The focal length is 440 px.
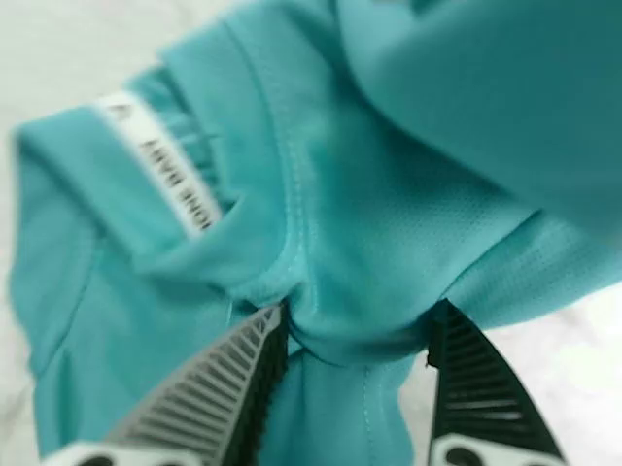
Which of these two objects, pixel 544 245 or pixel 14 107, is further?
pixel 14 107

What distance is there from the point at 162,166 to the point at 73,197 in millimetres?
35

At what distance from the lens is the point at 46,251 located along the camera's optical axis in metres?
0.147

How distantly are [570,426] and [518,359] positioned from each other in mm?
29

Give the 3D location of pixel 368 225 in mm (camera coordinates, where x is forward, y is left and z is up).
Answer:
(126, -16, 2)

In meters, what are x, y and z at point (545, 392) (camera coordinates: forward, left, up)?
(0.142, -0.075, -0.051)

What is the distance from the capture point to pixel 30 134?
0.456 feet

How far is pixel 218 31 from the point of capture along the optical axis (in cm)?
12.9

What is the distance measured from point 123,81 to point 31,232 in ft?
0.194

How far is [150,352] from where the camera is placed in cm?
14.1

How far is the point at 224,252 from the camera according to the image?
0.131m

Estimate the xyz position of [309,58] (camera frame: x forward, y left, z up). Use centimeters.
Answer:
(13.0, 0.1, 5.2)

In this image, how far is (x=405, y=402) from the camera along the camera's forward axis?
13.9 cm

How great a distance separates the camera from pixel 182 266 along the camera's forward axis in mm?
133

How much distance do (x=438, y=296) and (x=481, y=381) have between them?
0.030 meters

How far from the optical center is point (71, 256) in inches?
5.74

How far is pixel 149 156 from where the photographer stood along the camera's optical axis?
0.445 feet

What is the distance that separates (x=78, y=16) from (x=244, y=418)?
13.5cm

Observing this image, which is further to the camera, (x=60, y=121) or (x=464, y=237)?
(x=60, y=121)

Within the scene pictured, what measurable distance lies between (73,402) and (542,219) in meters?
0.154
